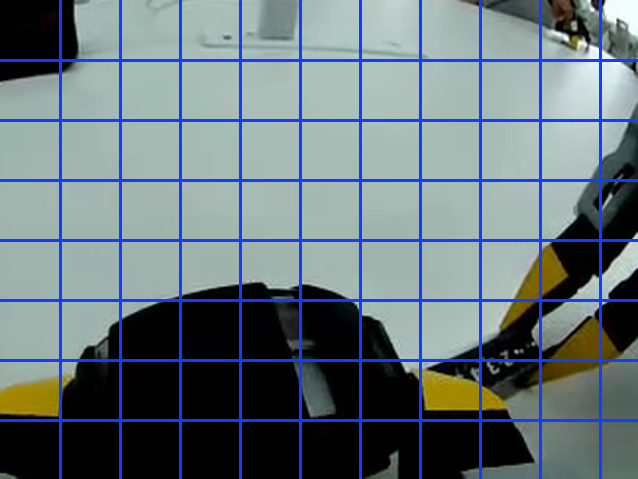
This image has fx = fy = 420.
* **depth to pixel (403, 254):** 238 mm
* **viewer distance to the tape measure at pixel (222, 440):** 73 mm
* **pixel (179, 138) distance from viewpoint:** 278 mm
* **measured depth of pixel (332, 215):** 251 mm
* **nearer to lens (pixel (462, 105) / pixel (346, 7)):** pixel (462, 105)
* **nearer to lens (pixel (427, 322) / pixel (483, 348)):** pixel (483, 348)
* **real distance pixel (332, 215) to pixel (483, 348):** 120 mm
